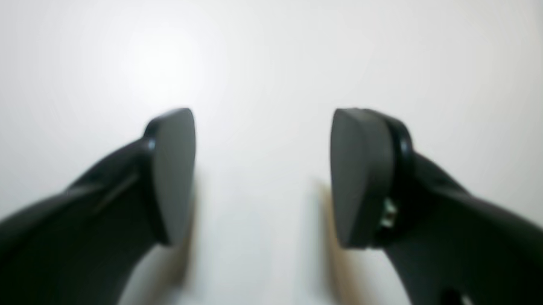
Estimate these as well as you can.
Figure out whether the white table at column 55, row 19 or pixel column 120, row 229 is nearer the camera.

I'd say pixel column 120, row 229.

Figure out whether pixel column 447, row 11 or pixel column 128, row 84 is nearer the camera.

I'd say pixel column 128, row 84.

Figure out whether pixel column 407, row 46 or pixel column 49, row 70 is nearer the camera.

I'd say pixel column 49, row 70.

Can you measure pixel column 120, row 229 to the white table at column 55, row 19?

I get 5.3 inches.

